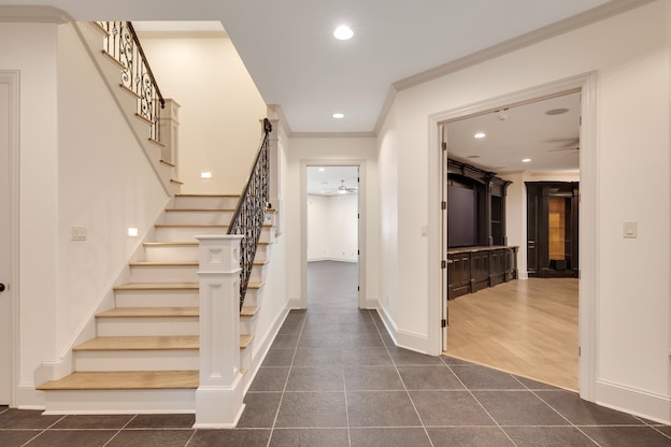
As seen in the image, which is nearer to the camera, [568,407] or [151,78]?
[568,407]

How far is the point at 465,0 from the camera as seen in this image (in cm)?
234

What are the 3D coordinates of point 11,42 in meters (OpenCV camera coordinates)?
(-2.39, -1.33, 2.42)

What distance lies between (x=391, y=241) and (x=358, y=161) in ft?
6.04

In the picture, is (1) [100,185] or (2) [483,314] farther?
(2) [483,314]

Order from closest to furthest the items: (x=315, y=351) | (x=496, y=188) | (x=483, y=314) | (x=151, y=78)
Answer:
1. (x=315, y=351)
2. (x=151, y=78)
3. (x=483, y=314)
4. (x=496, y=188)

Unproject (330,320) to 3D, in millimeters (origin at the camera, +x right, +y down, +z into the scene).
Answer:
(-71, 1407, 4739)

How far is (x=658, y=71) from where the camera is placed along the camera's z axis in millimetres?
2230

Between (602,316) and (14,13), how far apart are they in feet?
15.9

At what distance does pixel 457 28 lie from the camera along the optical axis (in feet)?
8.71

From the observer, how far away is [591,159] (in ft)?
8.14

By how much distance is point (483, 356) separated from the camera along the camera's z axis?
3412 mm

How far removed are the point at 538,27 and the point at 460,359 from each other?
120 inches

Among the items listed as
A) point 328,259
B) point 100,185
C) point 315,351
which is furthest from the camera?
point 328,259

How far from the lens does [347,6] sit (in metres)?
2.40

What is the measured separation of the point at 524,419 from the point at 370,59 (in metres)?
3.20

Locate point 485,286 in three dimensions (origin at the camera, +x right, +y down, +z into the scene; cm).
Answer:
(336, 141, 736)

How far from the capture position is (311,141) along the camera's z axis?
546 centimetres

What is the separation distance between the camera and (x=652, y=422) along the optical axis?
86.4 inches

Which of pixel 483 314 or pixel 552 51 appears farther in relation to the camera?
pixel 483 314

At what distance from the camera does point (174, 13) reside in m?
2.52

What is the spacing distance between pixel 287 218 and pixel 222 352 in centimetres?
333

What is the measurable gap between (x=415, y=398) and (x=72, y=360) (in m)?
2.67
